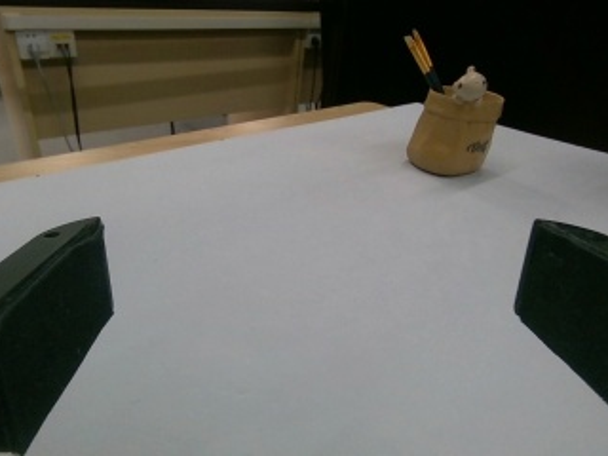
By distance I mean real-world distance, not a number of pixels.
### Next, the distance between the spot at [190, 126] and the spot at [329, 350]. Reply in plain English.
Close to 256.9 cm.

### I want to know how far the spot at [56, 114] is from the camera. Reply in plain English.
I'd estimate 136.5 cm.

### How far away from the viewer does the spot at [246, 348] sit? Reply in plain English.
Somewhere near 21.2 cm.

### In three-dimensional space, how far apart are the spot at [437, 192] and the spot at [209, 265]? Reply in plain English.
24.1 cm

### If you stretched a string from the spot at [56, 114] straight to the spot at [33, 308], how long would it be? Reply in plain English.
About 159.4 cm, straight-line.

